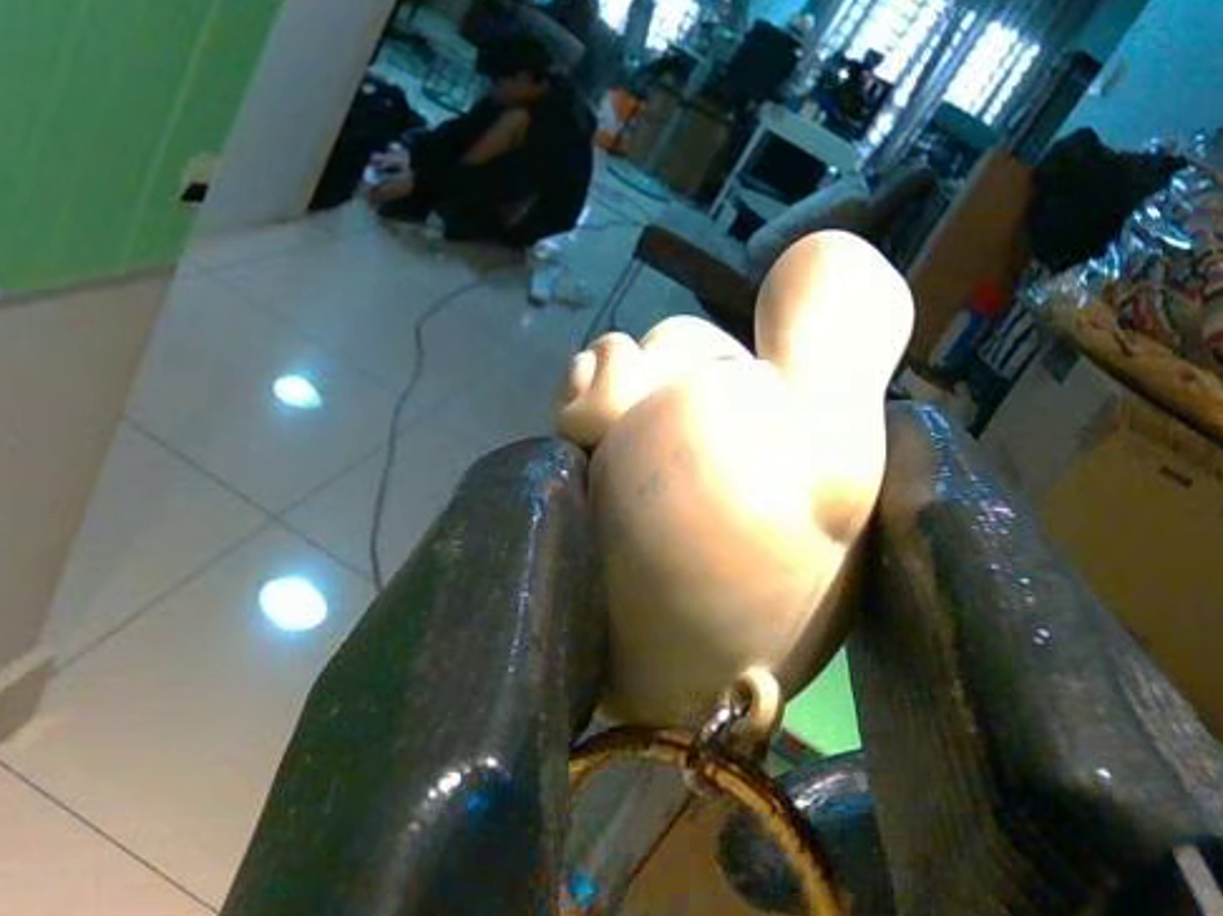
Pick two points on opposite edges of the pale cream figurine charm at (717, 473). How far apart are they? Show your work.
True span ≈ 2.6 cm
Opposite edges: (584, 447), (875, 505)
Span in pixels = sqrt((875 - 584)^2 + (505 - 447)^2) = 297 px
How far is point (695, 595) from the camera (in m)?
0.079
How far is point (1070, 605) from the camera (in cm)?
6.5
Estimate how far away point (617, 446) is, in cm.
8.8
